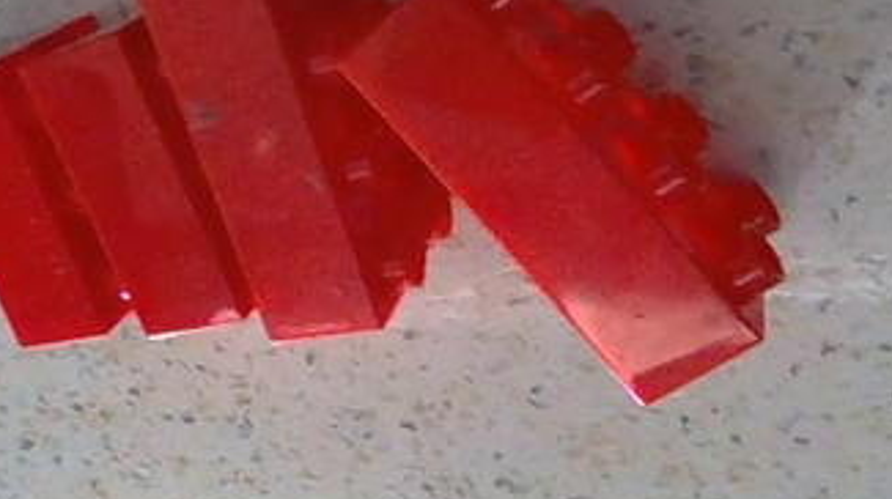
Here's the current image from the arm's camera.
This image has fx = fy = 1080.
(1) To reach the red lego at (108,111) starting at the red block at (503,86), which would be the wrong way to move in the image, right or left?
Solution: right
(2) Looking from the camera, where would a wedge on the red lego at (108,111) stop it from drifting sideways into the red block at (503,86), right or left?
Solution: right
